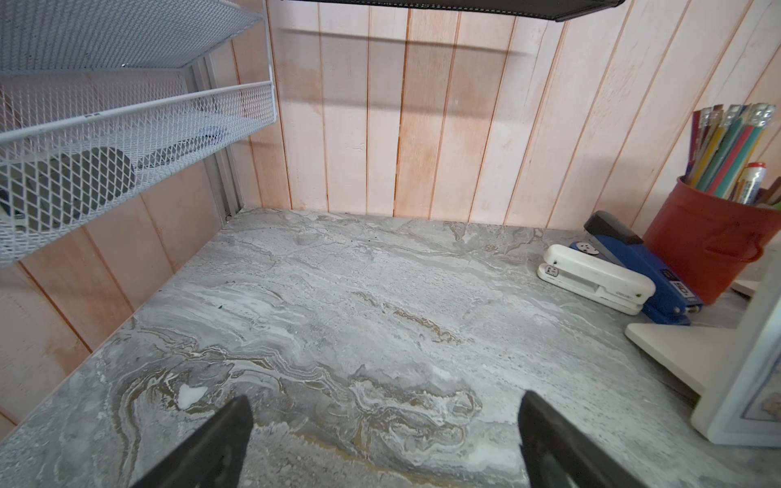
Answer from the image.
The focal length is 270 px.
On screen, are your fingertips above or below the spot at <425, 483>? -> above
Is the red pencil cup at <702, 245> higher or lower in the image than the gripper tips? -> higher
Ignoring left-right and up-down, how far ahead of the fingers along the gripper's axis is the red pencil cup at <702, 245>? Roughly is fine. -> 20 cm
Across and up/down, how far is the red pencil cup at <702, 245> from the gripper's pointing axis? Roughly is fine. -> right 34 cm / down 4 cm
